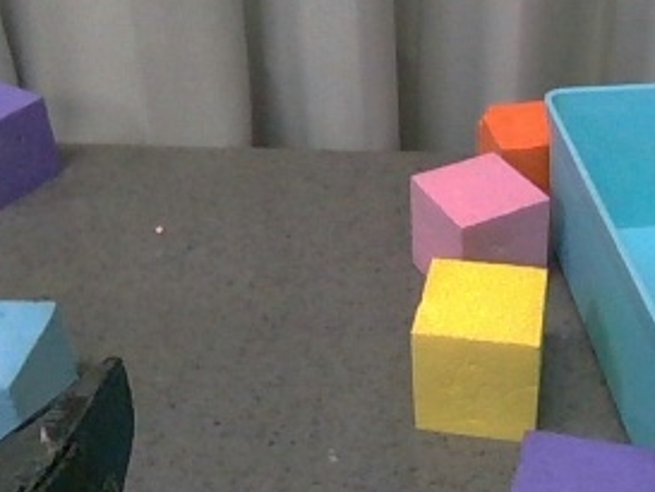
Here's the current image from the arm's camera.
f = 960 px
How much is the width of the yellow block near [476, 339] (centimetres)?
I'd estimate 5.8 centimetres.
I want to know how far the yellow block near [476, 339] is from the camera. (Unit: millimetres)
Approximately 428 millimetres.
